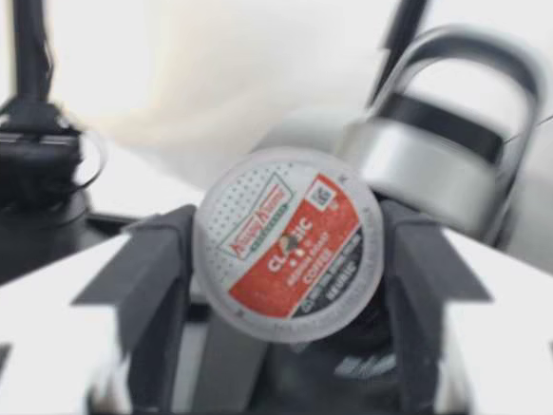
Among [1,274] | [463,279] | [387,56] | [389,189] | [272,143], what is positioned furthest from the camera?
[387,56]

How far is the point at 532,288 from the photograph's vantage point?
0.075 m

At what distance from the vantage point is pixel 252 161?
4.70 inches

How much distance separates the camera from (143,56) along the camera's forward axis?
3.270 ft

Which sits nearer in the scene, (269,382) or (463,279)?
(463,279)

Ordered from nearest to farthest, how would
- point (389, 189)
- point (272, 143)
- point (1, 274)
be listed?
point (389, 189) → point (272, 143) → point (1, 274)

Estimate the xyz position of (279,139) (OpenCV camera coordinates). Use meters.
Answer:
(0.002, -0.049, 0.434)

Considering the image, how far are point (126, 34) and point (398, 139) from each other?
78.6 centimetres

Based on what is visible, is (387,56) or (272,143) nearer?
(272,143)

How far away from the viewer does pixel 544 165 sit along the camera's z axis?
54.4 cm

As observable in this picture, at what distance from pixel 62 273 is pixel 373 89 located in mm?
887

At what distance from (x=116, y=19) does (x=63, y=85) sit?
163mm

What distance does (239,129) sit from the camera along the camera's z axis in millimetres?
1008

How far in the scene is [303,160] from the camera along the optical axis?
0.119m

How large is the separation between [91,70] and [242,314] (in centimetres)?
98.8

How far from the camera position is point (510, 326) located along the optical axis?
67 mm

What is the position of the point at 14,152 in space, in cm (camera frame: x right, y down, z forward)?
(-26.2, -5.5, 60.7)

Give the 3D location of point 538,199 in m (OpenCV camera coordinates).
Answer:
(0.191, -0.006, 0.440)

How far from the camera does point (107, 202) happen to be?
0.893 meters

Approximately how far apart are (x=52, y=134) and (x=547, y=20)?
22.15 inches

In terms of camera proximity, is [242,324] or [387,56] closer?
[242,324]

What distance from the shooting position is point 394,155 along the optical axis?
0.301 metres

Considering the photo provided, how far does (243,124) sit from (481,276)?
940mm
